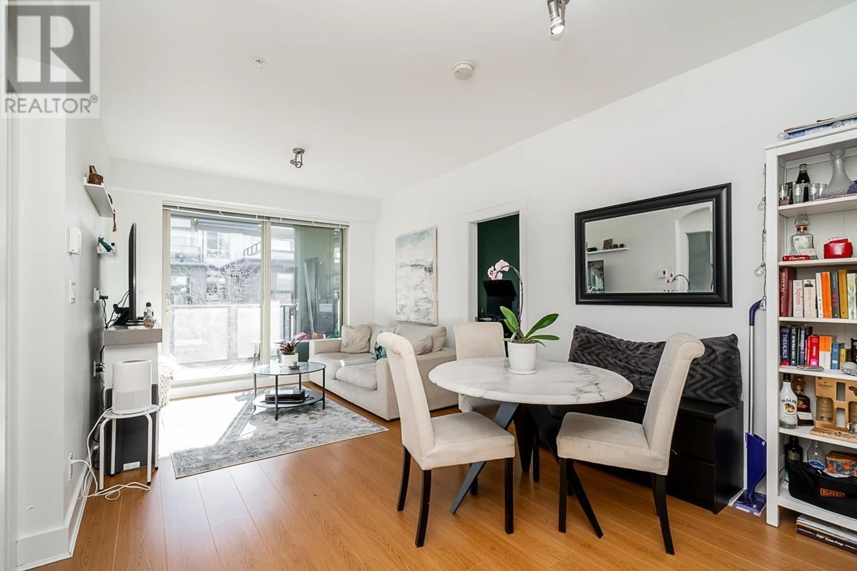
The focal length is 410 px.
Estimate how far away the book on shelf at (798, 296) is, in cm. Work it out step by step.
Endpoints: (798, 279), (797, 317)
True span ~ 19.4 cm
Span in pixels = sqrt((798 - 797)**2 + (317 - 279)**2) = 38 px
Depth = focal length * true span / span in pixels = 410 * 19.4 / 38 = 209.3 cm
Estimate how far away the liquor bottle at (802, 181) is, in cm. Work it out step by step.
Endpoints: (803, 163), (801, 202)
True span ~ 20.0 cm
Span in pixels = sqrt((803 - 801)**2 + (202 - 163)**2) = 39 px
Depth = focal length * true span / span in pixels = 410 * 20.0 / 39 = 210.3 cm
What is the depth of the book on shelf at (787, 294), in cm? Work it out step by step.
Endpoints: (787, 266), (783, 316)
True span ~ 26.2 cm
Span in pixels = sqrt((787 - 783)**2 + (316 - 266)**2) = 50 px
Depth = focal length * true span / span in pixels = 410 * 26.2 / 50 = 214.8 cm
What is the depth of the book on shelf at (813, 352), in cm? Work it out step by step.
Endpoints: (814, 335), (813, 366)
True span ~ 15.8 cm
Span in pixels = sqrt((814 - 813)**2 + (366 - 335)**2) = 31 px
Depth = focal length * true span / span in pixels = 410 * 15.8 / 31 = 209.0 cm
